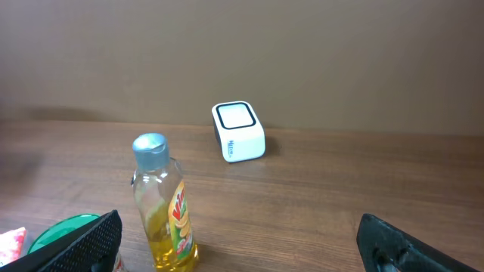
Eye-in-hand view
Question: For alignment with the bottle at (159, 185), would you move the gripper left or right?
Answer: Left.

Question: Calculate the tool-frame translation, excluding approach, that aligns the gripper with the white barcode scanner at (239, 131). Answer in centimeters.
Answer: 0.3 cm to the left and 12.2 cm down.

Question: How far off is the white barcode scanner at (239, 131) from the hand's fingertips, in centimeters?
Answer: 39.0 cm.

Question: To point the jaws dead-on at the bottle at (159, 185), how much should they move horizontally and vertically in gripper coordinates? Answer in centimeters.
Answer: 7.5 cm to the left and 6.5 cm down.

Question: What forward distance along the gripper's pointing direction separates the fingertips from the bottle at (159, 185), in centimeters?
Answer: 11.4 cm.

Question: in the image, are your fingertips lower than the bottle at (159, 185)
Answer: Yes.

